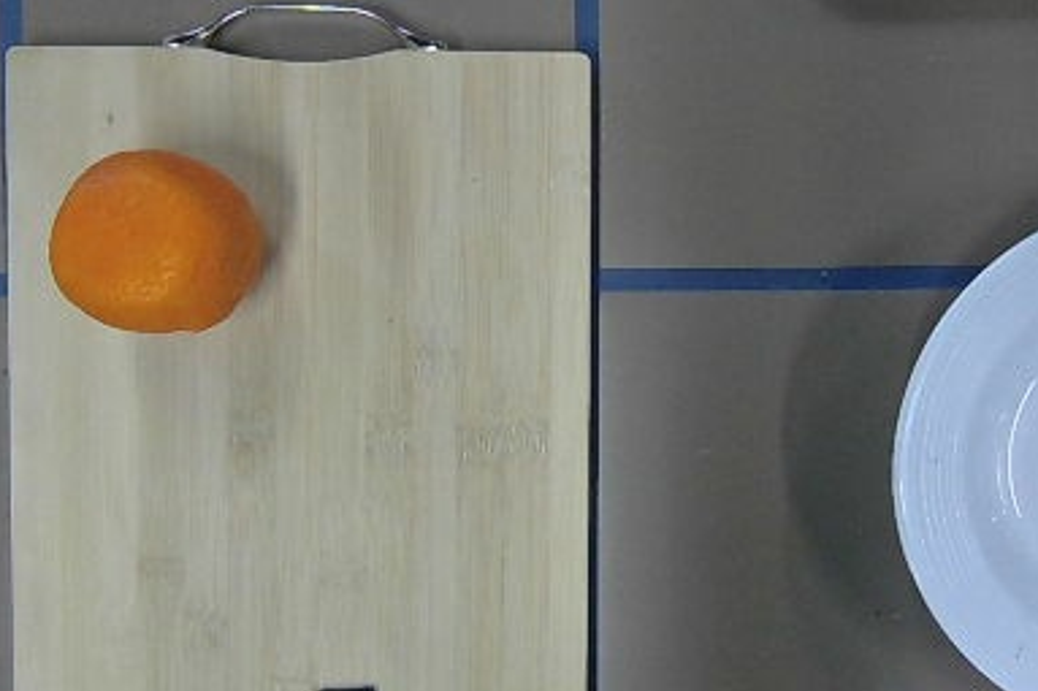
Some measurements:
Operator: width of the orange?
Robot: Roughly 0.074 metres.
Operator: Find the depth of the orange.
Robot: 0.457 metres from the camera.
